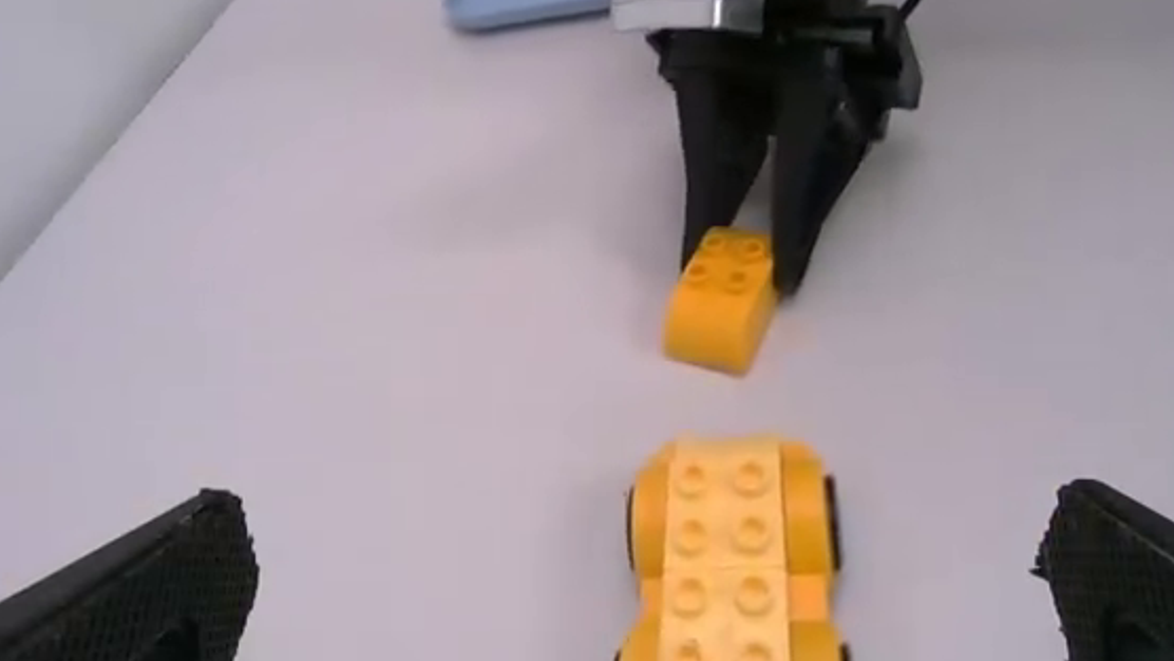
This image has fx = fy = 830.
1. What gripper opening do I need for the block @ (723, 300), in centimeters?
3.7
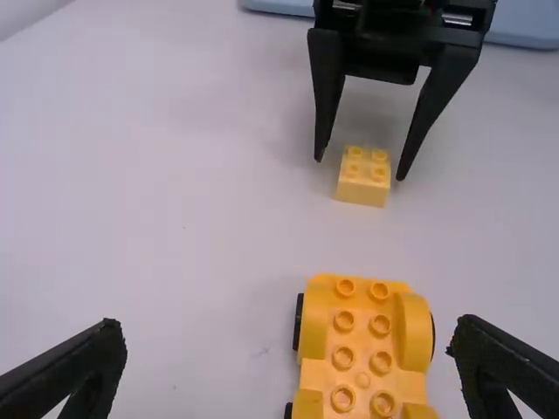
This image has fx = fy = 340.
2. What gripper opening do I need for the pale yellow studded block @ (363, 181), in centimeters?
3.1
